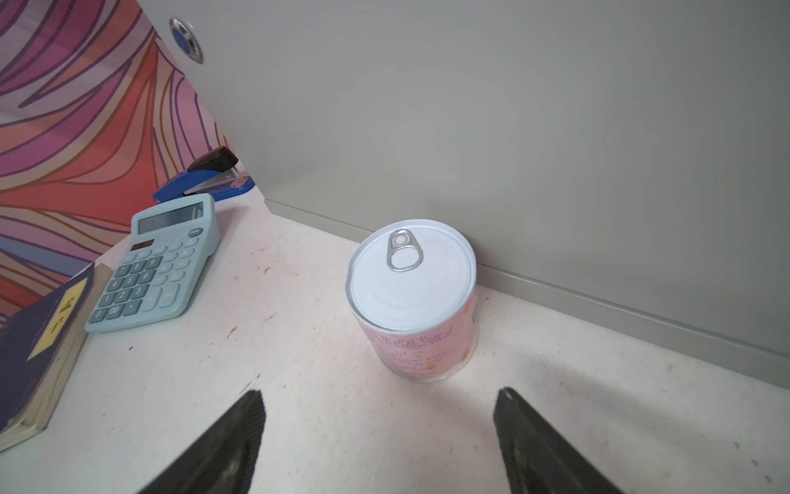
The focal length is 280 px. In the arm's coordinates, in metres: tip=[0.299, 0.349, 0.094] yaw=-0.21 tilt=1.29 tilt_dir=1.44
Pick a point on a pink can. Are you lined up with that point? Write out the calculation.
Pink can: pixel (412, 299)
Spot straight below the gripper: (417, 459)
Gap right in the image ~ 0.014 m
Gap up in the image ~ 0.053 m
Image right, in the arm's axes = (cos(yaw), sin(yaw)) = (cos(-0.21), sin(-0.21)) = (0.978, -0.208)
Image up, in the arm's axes = (-sin(yaw), cos(yaw)) = (0.208, 0.978)
Move = gap right * image right + gap up * image up = 0.014 * (0.978, -0.208) + 0.053 * (0.208, 0.978) = (0.025, 0.049) m
Target = tip + move = (0.299, 0.349) + (0.025, 0.049) = (0.324, 0.398) m
Length of the move = sqrt(0.025**2 + 0.049**2) = 0.055 m
Lined up (within 0.02 m)? 0.055 >= 0.02, so no
